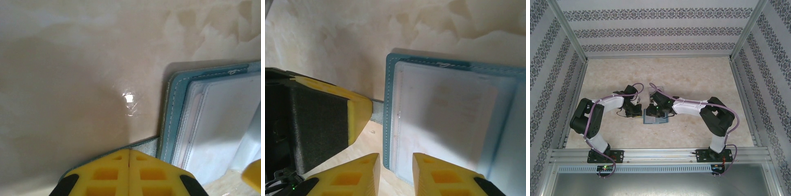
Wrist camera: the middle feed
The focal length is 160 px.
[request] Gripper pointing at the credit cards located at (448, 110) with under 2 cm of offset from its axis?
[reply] No.
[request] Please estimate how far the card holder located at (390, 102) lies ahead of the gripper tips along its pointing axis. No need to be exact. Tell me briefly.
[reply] Roughly 4 cm ahead of the tips.
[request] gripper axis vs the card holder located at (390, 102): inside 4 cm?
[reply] Yes.
